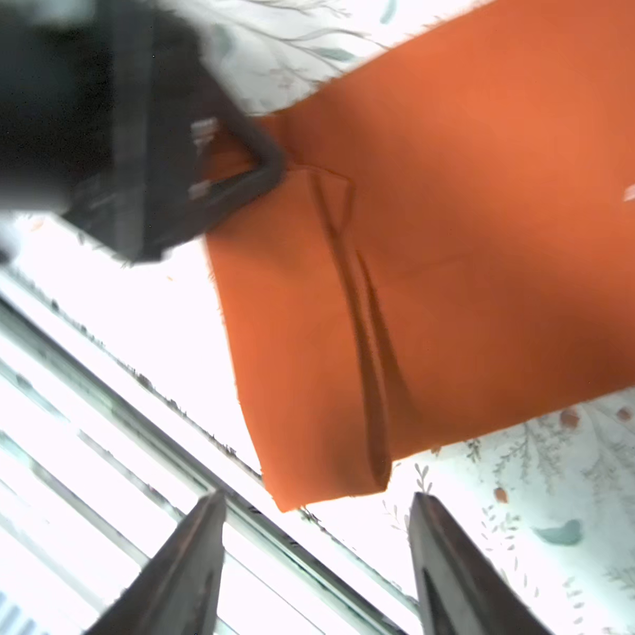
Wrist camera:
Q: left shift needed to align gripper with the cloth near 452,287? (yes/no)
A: No
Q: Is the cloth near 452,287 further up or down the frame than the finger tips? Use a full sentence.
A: The cloth near 452,287 is further up in the frame.
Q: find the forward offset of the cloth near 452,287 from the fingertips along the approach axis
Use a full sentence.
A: Depth-wise, along the approach, the cloth near 452,287 lies in front of the fingers by 13.3 cm.
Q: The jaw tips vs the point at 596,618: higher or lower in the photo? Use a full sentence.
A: In the photo, the jaw tips appear higher than the point at 596,618.
